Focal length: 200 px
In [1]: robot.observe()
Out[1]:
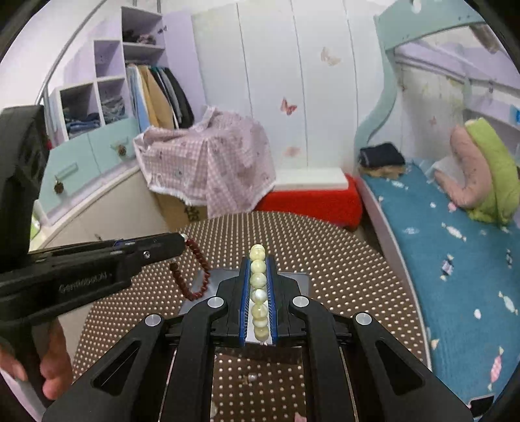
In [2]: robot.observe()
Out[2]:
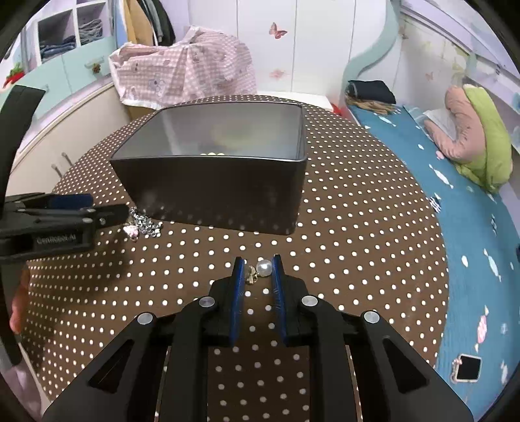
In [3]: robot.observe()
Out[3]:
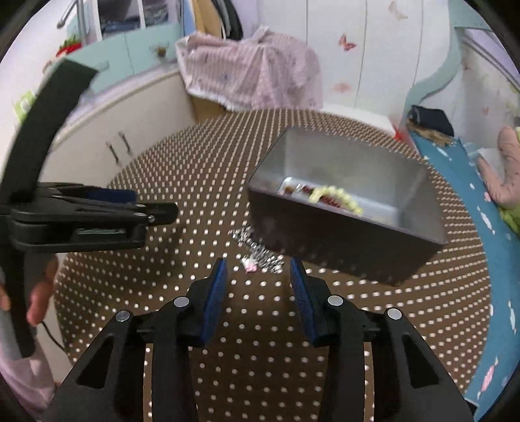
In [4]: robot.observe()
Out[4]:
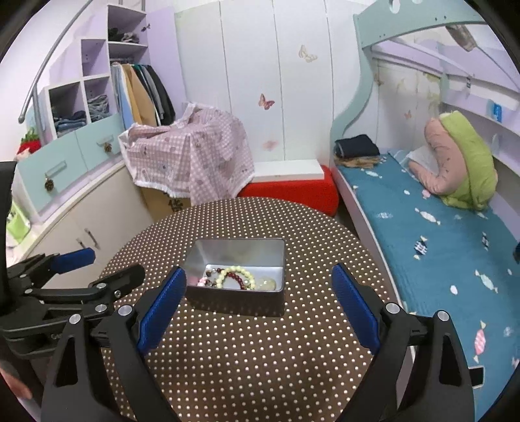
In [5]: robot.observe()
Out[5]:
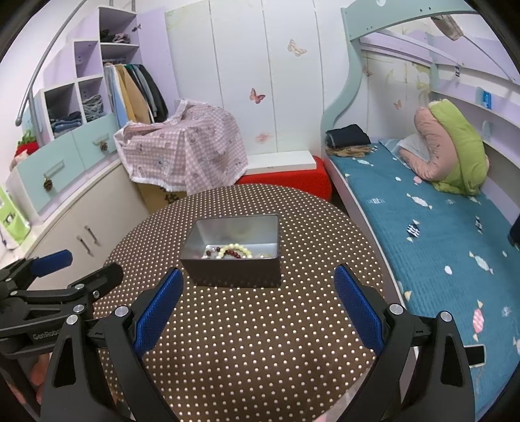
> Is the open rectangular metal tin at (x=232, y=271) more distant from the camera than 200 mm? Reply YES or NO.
YES.
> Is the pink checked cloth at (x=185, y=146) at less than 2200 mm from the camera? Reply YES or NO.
YES.
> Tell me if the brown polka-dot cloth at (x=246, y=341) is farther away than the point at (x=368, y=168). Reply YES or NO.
NO.
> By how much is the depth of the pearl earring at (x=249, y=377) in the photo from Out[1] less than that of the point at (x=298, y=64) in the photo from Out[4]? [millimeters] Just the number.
986
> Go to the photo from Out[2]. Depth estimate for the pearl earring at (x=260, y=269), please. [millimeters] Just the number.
135
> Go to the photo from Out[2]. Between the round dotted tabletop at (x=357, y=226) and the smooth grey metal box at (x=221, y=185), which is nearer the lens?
smooth grey metal box
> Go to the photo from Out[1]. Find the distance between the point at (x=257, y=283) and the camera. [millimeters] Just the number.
105
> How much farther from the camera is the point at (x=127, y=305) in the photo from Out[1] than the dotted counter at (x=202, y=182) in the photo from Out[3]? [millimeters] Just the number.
46
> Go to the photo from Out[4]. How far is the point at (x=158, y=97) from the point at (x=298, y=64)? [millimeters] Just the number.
1056
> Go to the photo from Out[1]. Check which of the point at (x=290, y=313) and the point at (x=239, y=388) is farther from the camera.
point at (x=239, y=388)
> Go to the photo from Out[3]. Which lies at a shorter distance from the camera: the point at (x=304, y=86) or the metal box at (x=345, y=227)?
metal box at (x=345, y=227)
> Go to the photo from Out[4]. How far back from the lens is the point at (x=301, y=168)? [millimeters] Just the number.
1460
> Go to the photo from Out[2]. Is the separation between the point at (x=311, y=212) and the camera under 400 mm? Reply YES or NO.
YES.
